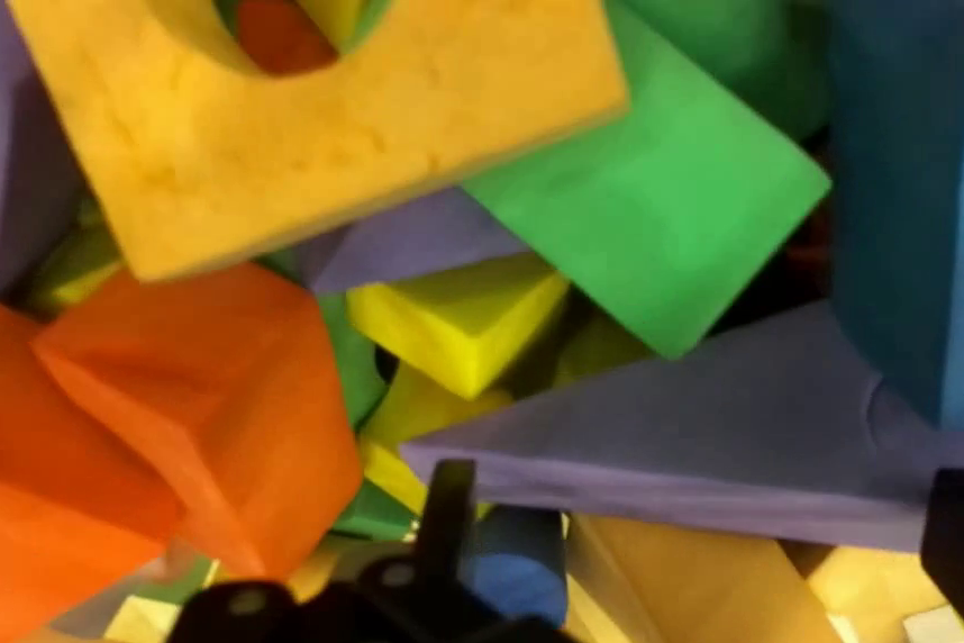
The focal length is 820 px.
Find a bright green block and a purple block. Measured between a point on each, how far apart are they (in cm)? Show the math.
Bright green block: at (375, 518), depth ≈ 23.7 cm
Purple block: at (755, 440), depth ≈ 16.7 cm
Offset in the image plane ≈ 9.6 cm
Depth offset = 23.7 − 16.7 = 7.0 cm
Distance = √(offset in the image plane² + depth offset²) = √(9.6² + 7.0²) = 11.9 cm
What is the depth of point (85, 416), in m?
0.161
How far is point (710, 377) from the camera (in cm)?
17.3
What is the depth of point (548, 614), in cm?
22.4
